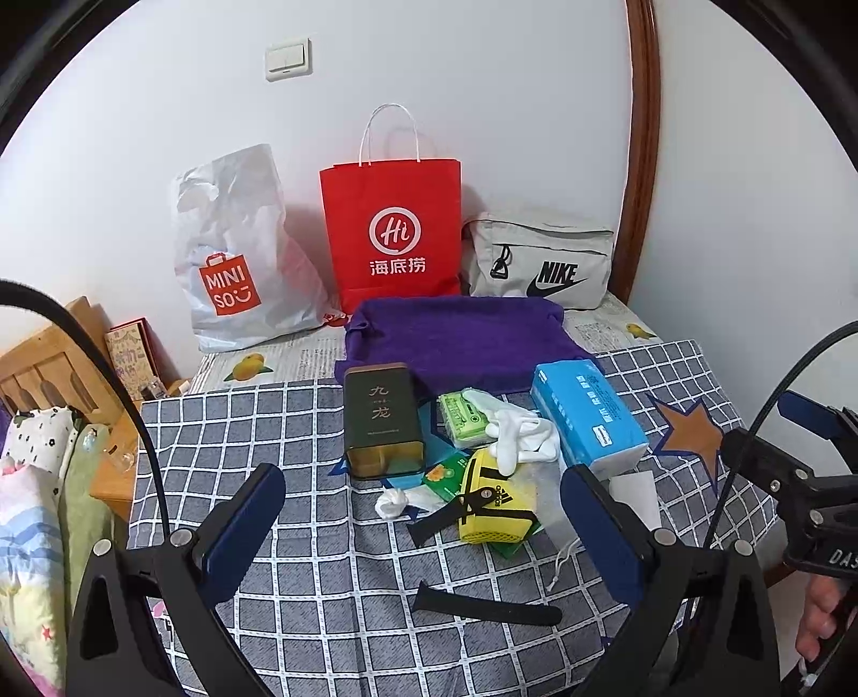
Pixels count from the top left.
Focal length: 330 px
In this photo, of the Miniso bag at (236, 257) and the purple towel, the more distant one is the purple towel.
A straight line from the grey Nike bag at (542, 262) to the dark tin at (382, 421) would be 44 cm long.
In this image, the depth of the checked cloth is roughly 24 cm.
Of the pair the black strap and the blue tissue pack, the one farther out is the blue tissue pack.
